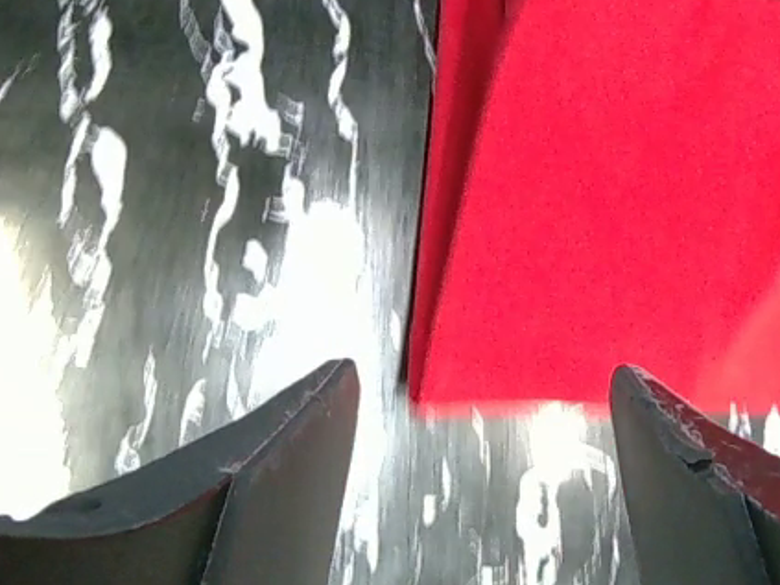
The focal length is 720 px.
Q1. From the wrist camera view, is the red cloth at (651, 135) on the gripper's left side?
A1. No.

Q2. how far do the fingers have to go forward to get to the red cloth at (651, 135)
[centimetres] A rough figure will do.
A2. 18 centimetres.

